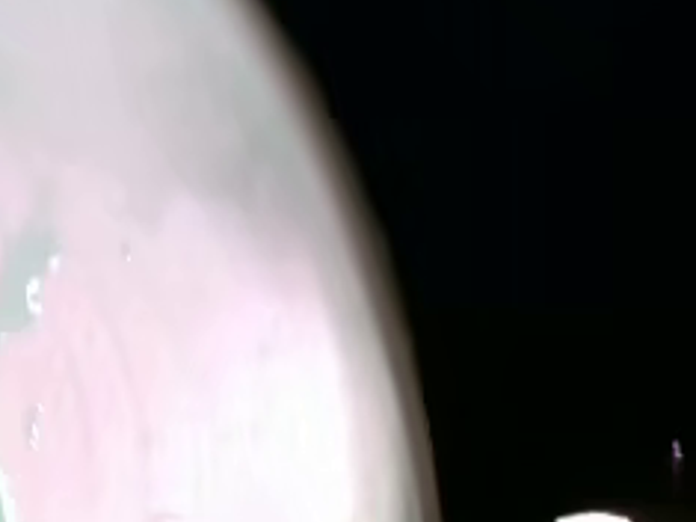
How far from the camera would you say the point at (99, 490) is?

Roughly 123 mm from the viewpoint.

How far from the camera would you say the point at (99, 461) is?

Roughly 121 mm from the viewpoint.

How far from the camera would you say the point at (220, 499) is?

Roughly 115 mm from the viewpoint.

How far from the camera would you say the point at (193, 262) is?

Roughly 107 mm from the viewpoint.

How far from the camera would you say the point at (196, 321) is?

Roughly 109 mm from the viewpoint.

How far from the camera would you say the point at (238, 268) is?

Roughly 105 mm from the viewpoint.

